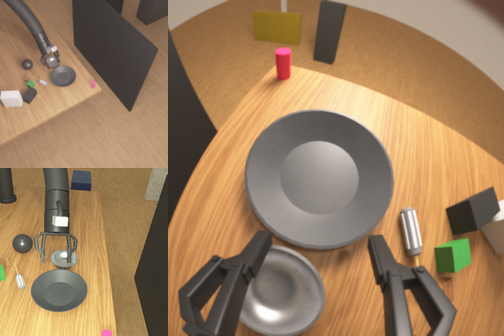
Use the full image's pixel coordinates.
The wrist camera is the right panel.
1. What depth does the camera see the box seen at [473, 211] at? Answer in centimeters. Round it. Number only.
15
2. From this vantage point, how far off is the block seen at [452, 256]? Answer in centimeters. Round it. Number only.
14
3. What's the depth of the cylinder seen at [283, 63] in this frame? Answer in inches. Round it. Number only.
8
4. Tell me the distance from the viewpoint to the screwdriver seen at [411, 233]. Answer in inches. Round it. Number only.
6
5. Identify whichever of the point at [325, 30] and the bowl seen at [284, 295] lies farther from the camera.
point at [325, 30]
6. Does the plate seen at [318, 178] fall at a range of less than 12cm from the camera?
No.
